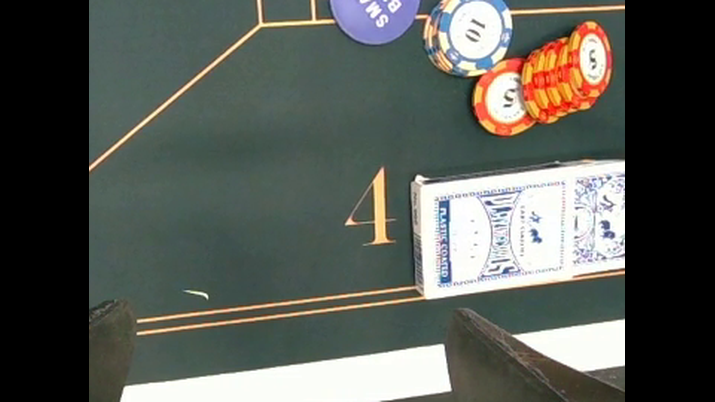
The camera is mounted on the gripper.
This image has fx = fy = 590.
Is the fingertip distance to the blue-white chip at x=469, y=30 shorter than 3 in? no
